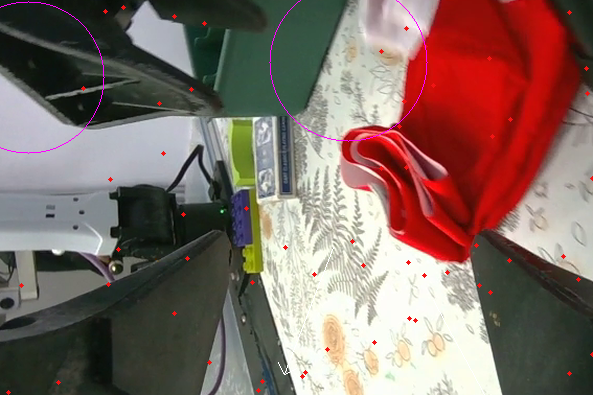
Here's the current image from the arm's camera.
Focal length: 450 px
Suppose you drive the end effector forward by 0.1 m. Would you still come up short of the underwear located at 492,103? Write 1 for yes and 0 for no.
0
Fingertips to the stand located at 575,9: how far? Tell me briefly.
I estimate 0.095 m.
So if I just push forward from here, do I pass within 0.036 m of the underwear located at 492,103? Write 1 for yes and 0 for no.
0
